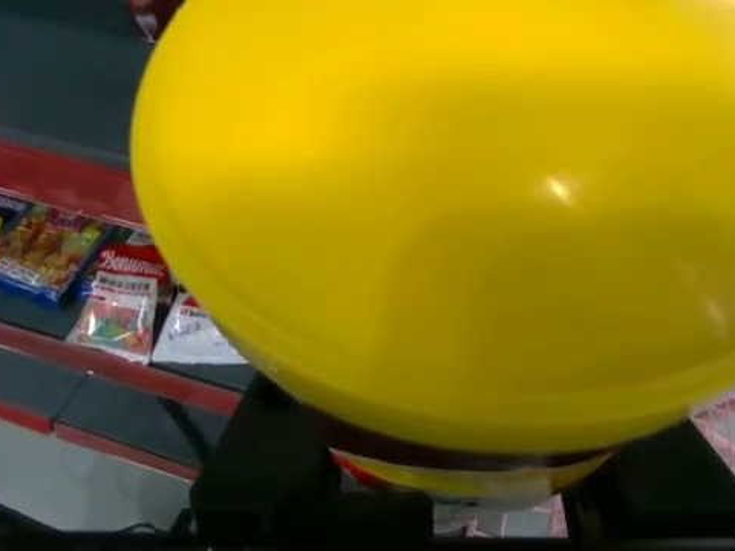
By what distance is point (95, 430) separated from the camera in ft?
3.52

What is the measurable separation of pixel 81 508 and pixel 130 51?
3.210 feet

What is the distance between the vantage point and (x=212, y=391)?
0.70 meters

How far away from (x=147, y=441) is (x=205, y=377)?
0.46m

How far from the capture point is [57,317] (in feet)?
2.47

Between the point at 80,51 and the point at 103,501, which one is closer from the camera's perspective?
the point at 80,51

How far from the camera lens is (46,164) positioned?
1.180ft

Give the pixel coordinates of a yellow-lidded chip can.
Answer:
(507,199)

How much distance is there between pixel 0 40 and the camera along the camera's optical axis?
1.464 feet

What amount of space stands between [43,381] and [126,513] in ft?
1.11

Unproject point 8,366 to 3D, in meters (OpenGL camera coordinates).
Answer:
(-0.782, -0.199, -1.151)

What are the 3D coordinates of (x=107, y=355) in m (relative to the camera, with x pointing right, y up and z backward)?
(-0.360, -0.113, -0.726)

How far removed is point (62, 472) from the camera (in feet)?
3.57

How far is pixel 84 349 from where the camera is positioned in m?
0.73

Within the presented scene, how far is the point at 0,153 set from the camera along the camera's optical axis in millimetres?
368

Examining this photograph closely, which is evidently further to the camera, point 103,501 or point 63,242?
point 103,501

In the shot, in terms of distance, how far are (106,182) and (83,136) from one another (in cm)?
4.4

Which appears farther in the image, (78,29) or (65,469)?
(65,469)
